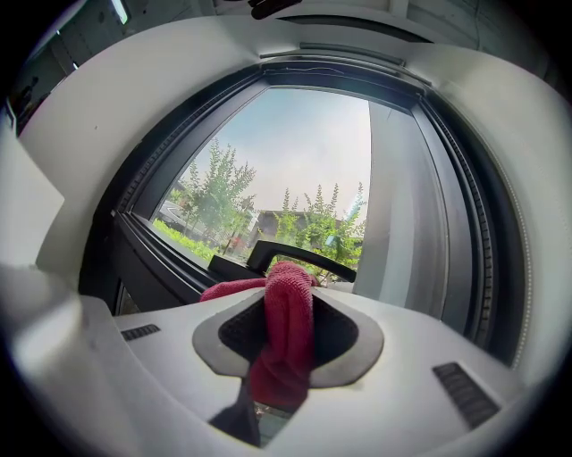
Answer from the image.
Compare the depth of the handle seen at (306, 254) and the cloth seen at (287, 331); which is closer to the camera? cloth
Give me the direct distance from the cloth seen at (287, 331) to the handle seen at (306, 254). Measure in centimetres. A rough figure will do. 9
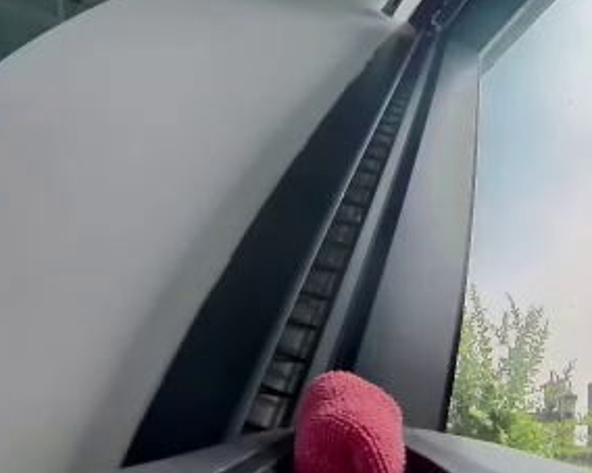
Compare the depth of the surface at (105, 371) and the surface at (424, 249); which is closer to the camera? surface at (105, 371)
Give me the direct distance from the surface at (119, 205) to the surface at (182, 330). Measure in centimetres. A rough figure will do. 8
